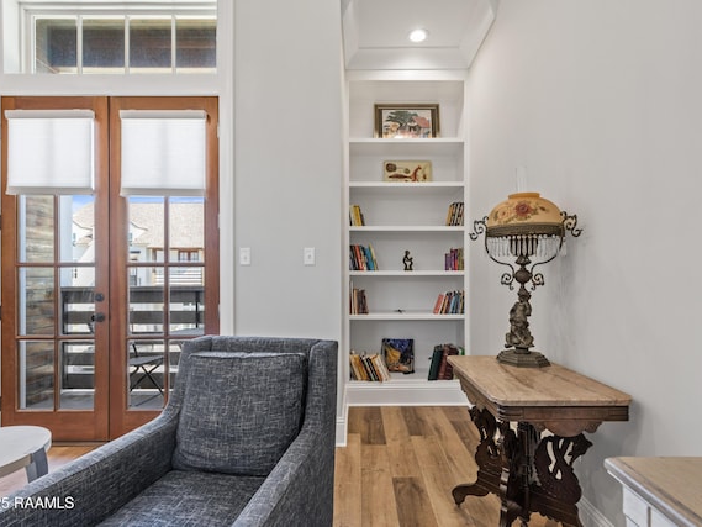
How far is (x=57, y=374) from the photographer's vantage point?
9.21 feet

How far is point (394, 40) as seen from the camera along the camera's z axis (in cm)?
331

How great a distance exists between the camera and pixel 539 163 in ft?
6.98

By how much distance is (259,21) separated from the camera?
2.71 metres

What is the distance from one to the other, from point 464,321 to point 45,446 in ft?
9.47

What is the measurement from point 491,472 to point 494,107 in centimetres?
229

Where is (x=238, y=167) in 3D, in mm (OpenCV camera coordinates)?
(-739, -636, 2705)

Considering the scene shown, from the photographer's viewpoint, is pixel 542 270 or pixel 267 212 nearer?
pixel 542 270

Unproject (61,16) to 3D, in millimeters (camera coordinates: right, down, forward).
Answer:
(-2025, -1725, 2889)

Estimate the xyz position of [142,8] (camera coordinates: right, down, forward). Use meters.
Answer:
(-1.45, -1.78, 2.88)

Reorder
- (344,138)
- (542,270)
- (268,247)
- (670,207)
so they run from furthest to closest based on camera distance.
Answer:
(344,138)
(268,247)
(542,270)
(670,207)

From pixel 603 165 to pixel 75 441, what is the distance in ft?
11.3

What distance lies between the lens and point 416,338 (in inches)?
148

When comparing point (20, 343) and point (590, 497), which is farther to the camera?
point (20, 343)

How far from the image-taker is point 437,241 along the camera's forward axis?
12.4 feet

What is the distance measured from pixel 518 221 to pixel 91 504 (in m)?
1.72

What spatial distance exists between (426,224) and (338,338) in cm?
161

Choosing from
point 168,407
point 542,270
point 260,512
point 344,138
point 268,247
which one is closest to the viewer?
point 260,512

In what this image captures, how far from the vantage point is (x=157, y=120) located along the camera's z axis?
108 inches

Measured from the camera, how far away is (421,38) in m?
3.27

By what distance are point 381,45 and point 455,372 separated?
277 cm

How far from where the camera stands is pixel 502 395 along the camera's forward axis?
137 centimetres

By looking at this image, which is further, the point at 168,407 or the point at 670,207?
the point at 168,407
